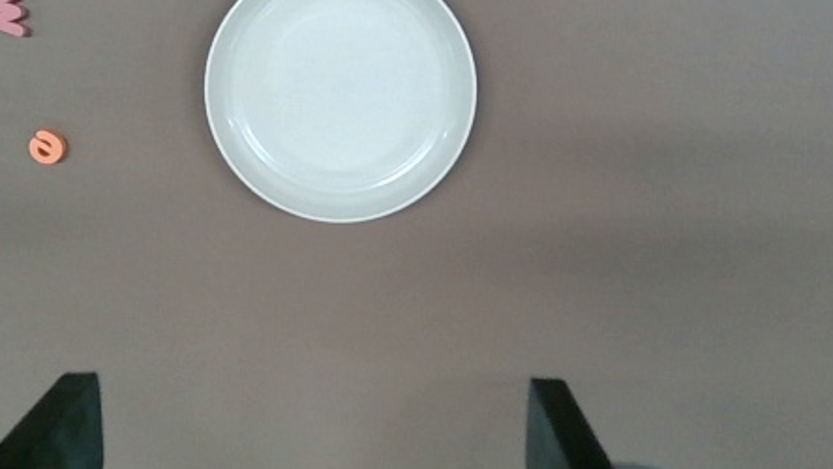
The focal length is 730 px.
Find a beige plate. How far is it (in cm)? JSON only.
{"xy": [342, 89], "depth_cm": 55.1}
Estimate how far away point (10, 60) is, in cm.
54.8
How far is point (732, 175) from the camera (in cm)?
57.0
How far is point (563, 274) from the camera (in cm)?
58.9
